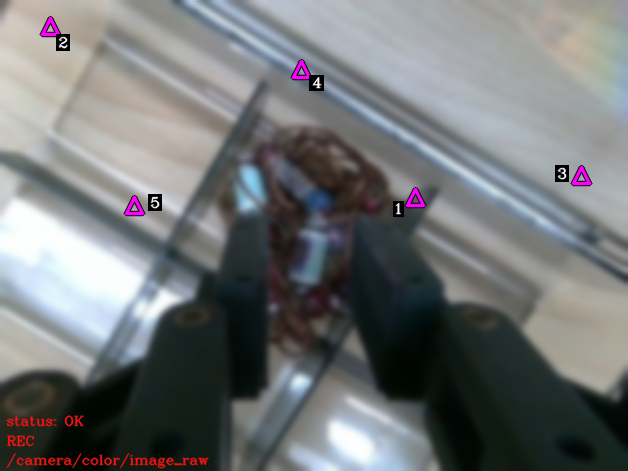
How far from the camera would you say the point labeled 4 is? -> around 14.6 cm
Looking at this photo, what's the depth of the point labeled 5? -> around 14.5 cm
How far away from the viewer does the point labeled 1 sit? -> around 14.7 cm
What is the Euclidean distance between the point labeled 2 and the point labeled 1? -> around 13.7 cm
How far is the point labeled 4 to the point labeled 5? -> around 7.5 cm
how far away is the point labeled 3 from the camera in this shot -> around 15.8 cm
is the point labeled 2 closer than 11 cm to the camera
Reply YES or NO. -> NO
